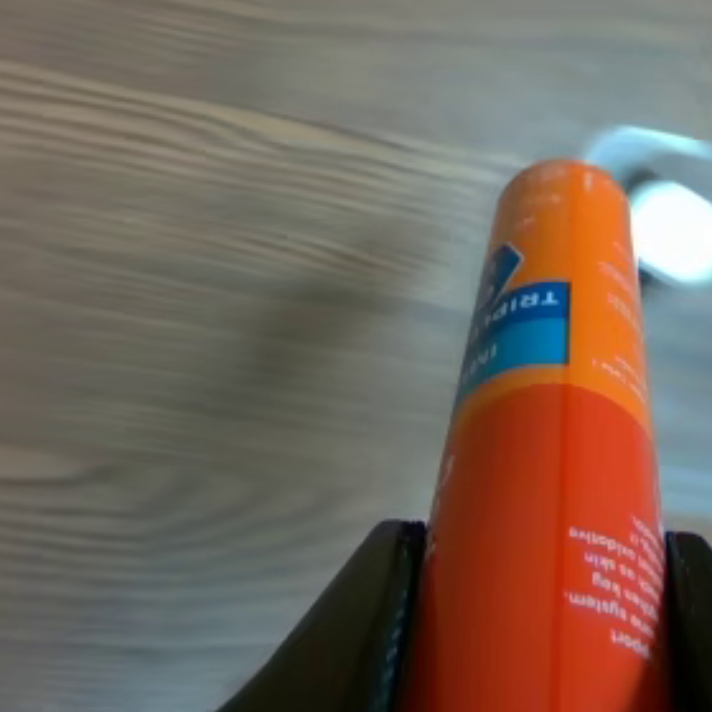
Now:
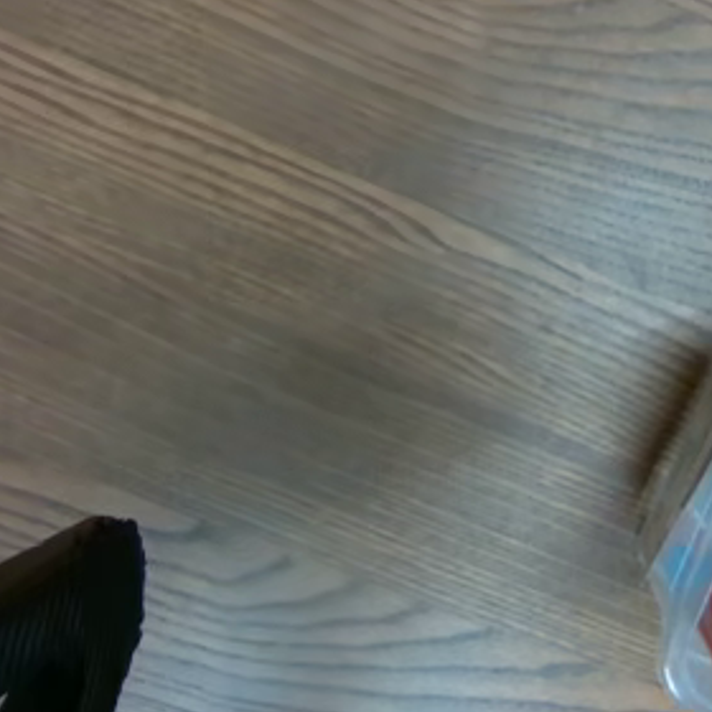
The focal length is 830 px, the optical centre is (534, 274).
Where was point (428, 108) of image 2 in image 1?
[226, 15]
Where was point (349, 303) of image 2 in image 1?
[192, 219]
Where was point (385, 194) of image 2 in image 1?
[202, 107]
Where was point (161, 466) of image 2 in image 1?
[41, 417]
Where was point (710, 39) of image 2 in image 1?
out of view
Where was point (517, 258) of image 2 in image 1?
[346, 142]
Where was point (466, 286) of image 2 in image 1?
[303, 179]
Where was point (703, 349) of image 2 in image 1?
hidden
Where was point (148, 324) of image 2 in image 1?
out of view
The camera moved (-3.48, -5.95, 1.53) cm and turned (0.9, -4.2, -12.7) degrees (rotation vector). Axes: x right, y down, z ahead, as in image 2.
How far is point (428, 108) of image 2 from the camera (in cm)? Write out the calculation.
Same point in image 1: (226, 15)
Lens distortion: small
Without the rotation = (226, 15) rotated by (-0.9, 4.2, 12.7) degrees = (355, -19)
Parallax in y = -19 - 108 = -127 px
Pixels from centre = -19 - 274 = -293 px
Depth = (focal length * move down - pixels from centre * move ahead) / parallax = (830 * (-5.95) - (-293) * 1.53) / (-127) = (-4938.5 - (-448.29)) / (-127) = -4490.21 / (-127) = 35.4 cm
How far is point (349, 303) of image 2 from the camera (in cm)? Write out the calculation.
Same point in image 1: (192, 219)
Lens distortion: small
Without the rotation = (192, 219) rotated by (-0.9, 4.2, 12.7) degrees = (279, 168)
Parallax in y = 168 - 303 = -135 px
Pixels from centre = 168 - 274 = -106 px
Depth = (focal length * move down - pixels from centre * move ahead) / parallax = (830 * (-5.95) - (-106) * 1.53) / (-135) = (-4938.5 - (-162.18)) / (-135) = -4776.32 / (-135) = 35.4 cm
